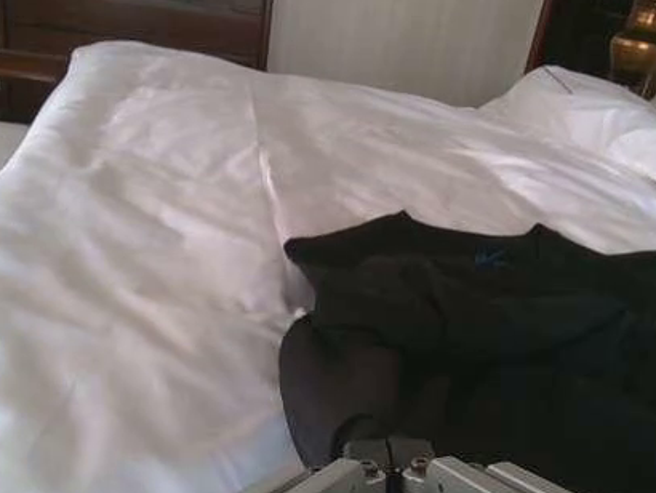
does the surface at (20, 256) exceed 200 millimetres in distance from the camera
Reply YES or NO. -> YES
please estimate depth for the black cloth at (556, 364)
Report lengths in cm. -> In this image, the depth of the black cloth at (556, 364) is roughly 40.9 centimetres.
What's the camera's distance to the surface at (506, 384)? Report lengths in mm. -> From the lens, the surface at (506, 384) is about 381 millimetres away.
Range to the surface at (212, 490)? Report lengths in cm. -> Measured from the camera, the surface at (212, 490) is 29.6 centimetres away.
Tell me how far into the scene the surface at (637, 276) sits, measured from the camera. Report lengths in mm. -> Along the camera's viewing axis, the surface at (637, 276) is 599 millimetres out.
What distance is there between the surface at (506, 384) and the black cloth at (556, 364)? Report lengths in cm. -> The vector from the surface at (506, 384) to the black cloth at (556, 364) has a length of 5.0 centimetres.
